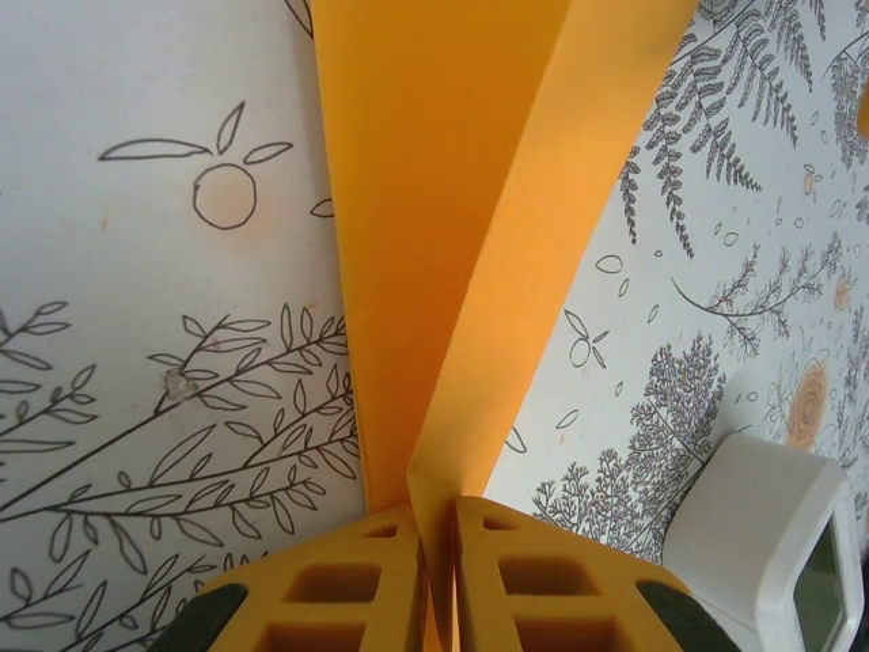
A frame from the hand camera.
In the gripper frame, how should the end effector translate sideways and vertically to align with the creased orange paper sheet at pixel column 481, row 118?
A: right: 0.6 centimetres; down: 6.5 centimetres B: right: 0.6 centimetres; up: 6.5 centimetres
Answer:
B: right: 0.6 centimetres; up: 6.5 centimetres
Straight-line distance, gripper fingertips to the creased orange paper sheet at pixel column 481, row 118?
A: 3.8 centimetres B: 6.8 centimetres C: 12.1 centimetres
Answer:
B: 6.8 centimetres
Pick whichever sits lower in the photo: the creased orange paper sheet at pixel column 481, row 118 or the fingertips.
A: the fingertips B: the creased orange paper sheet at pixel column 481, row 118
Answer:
A: the fingertips
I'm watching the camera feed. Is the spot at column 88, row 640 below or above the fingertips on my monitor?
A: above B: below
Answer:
B: below
